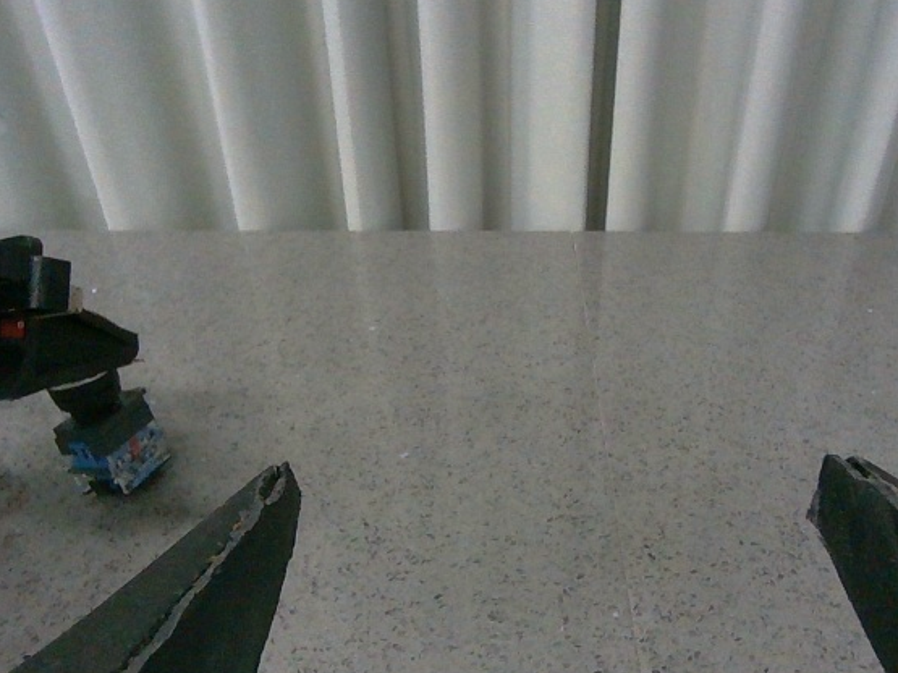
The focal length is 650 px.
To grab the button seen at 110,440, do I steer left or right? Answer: Left.
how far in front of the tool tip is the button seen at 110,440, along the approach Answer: The button seen at 110,440: 15.1 cm.
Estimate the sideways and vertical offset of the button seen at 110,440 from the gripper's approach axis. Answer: You'd move 17.9 cm left and 11.7 cm down.
